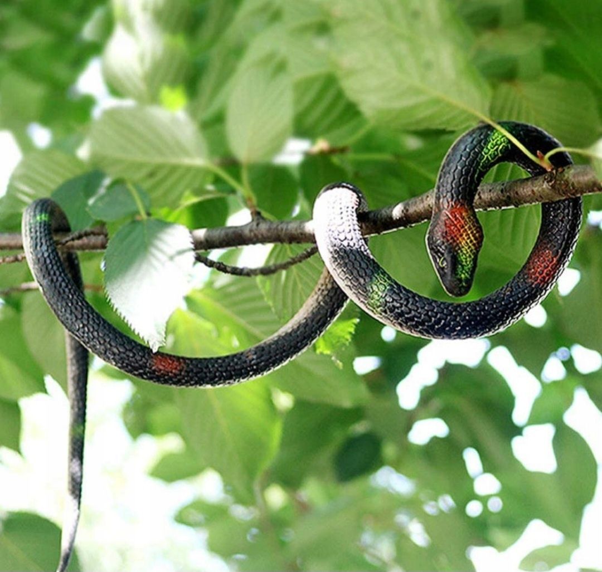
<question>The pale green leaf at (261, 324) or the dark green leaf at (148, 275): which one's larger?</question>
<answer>pale green leaf</answer>
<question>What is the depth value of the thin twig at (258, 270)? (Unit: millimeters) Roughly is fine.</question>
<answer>587</answer>
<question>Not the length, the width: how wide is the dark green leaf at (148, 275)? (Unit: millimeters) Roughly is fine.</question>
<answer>39</answer>
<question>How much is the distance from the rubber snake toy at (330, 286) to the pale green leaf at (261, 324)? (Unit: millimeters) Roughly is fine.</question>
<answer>194</answer>
